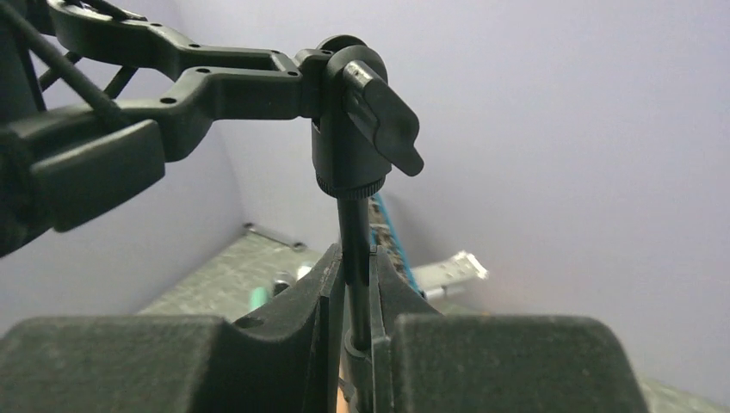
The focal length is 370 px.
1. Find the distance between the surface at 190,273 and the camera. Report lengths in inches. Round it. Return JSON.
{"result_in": 38}
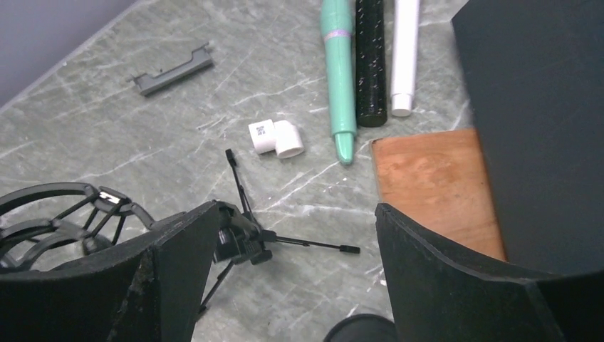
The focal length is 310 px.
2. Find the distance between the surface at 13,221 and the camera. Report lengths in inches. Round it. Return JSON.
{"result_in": 14}
